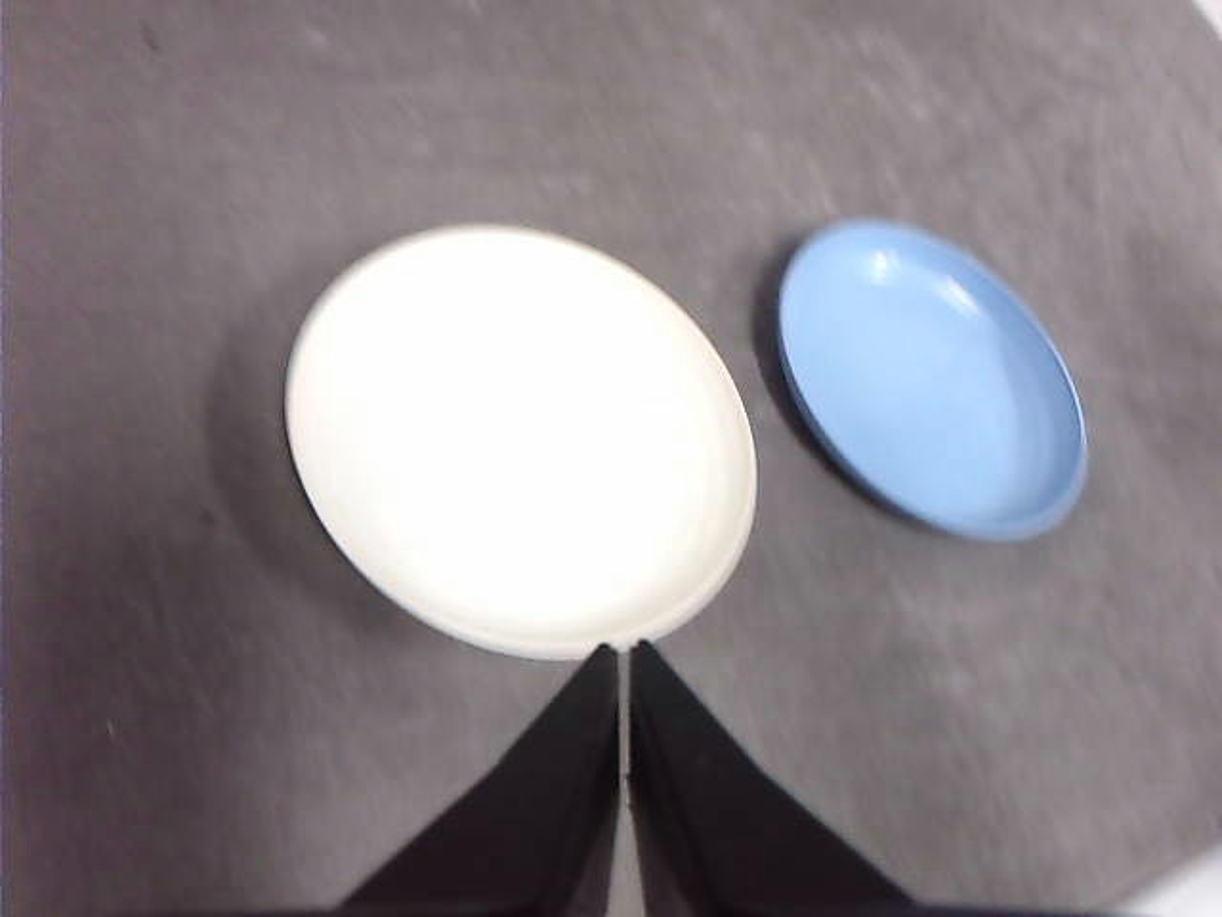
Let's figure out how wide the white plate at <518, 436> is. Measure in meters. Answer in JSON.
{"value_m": 0.204}

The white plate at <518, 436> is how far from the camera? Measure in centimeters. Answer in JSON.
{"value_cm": 38.8}

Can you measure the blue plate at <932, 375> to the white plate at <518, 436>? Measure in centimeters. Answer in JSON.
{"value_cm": 25.9}

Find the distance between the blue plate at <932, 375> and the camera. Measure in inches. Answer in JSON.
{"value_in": 19.9}

